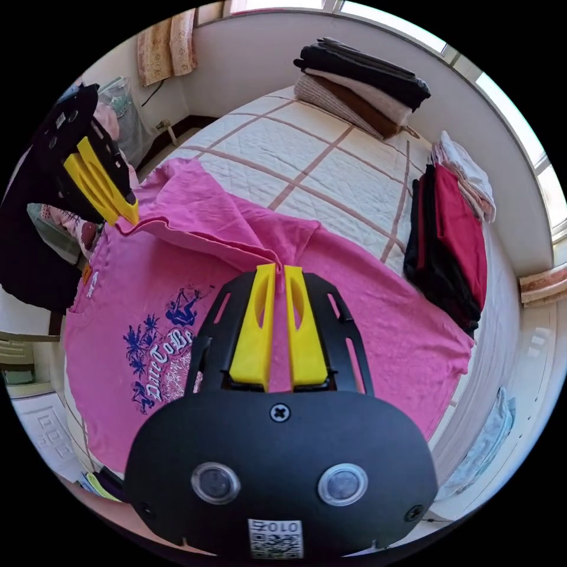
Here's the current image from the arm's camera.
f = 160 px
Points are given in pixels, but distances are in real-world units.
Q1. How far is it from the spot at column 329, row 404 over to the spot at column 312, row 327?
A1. The vector from the spot at column 329, row 404 to the spot at column 312, row 327 has a length of 39 mm.

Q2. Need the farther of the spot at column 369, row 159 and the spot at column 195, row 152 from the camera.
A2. Of the pair the spot at column 369, row 159 and the spot at column 195, row 152, the one farther out is the spot at column 369, row 159.

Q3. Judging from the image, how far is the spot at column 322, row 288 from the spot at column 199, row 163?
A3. Taking depth into account, the spot at column 322, row 288 and the spot at column 199, row 163 are 321 mm apart.

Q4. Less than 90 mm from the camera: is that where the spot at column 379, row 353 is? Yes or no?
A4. No

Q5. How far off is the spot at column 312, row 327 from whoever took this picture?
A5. Measured from the camera, the spot at column 312, row 327 is 80 mm away.

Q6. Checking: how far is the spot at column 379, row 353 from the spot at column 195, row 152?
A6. The estimated distance from the spot at column 195, row 152 to the spot at column 379, row 353 is 495 mm.

